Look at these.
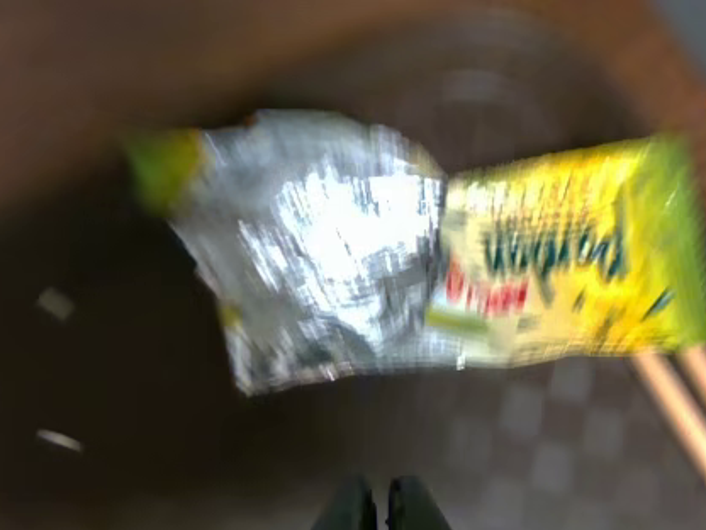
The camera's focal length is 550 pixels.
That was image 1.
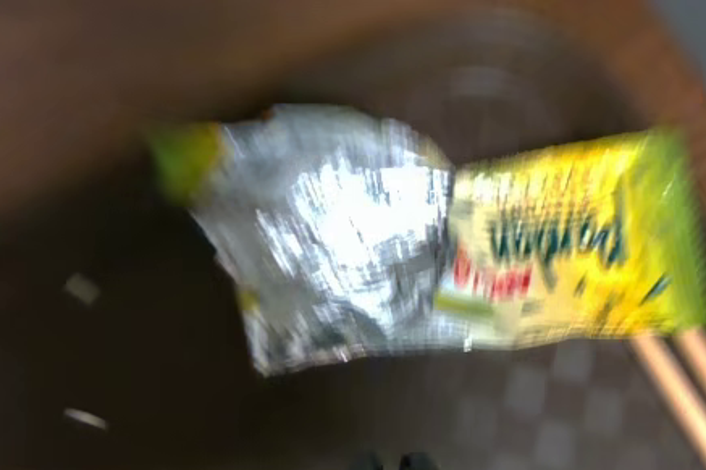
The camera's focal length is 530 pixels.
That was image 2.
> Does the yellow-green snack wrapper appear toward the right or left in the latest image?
right
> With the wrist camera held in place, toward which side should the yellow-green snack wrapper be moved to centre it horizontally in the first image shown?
left
